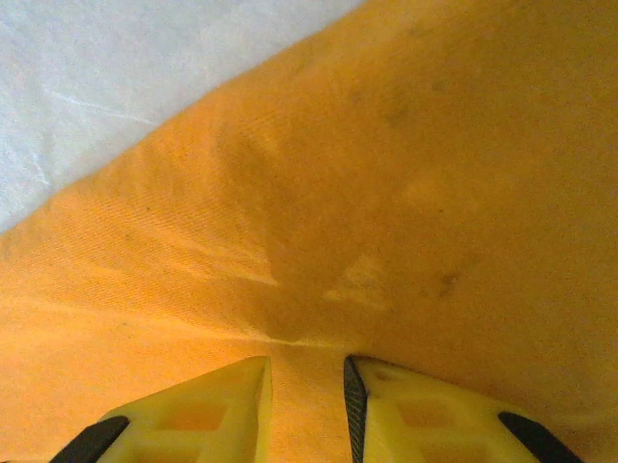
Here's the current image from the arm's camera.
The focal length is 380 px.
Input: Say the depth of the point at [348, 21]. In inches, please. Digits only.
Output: 2.3
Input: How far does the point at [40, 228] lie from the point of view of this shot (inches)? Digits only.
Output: 4.2
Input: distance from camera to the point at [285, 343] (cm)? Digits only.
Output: 9.6
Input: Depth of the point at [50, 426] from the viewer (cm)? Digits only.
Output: 15.6
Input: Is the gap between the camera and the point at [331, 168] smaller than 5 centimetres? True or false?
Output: False
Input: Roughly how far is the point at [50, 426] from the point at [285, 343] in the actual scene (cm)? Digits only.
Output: 12.8
